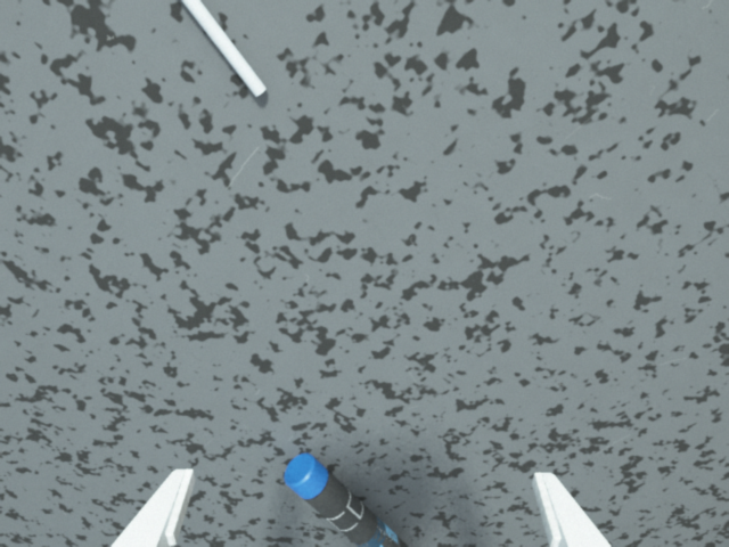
So how far away from us is the marker at (337, 504) in this picture? Answer: ~28.0 cm.
Distance, the point at (680, 385) to the marker at (337, 504)? Answer: ~16.9 cm.
Work out how far the point at (611, 190) is from the camera's viewpoint. Answer: ~19.4 cm.
